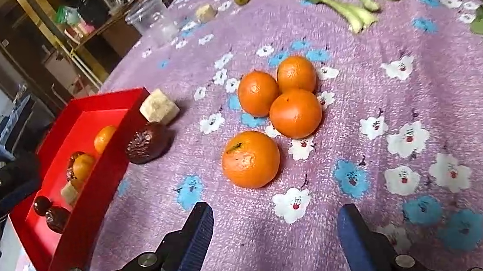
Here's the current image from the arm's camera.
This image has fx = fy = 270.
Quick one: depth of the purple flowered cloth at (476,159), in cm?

12.0 cm

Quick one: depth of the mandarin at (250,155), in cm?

15.3 cm

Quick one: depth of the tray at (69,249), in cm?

17.7 cm

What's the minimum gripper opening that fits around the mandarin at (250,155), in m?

0.035 m

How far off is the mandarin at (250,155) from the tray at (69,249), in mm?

200 mm

